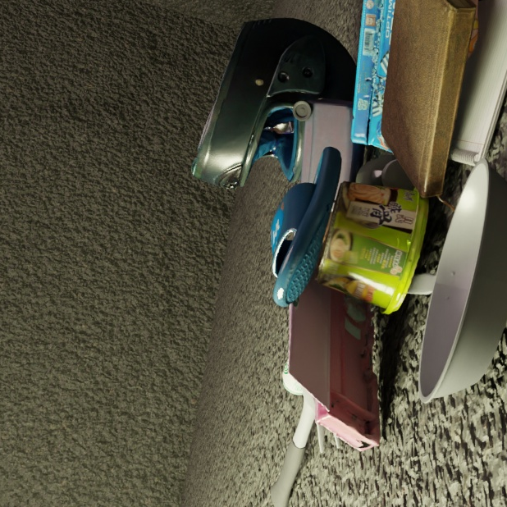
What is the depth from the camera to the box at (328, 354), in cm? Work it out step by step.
Opposite edges: (325, 286), (338, 439)
Actual size parallel to the image plane ~ 17.6 cm
Size in the image = sqrt((338 - 325)**2 + (439 - 286)**2) = 154 px
Focal length ~ 750 px
Depth = focal length * actual size / size in the image = 750 * 17.6 / 154 = 85.7 cm
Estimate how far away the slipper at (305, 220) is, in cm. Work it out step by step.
Opposite edges: (326, 147), (287, 306)
Actual size parallel to the image plane ~ 17.5 cm
Size in the image = sqrt((326 - 287)**2 + (306 - 147)**2) = 164 px
Depth = focal length * actual size / size in the image = 750 * 17.5 / 164 = 80.0 cm
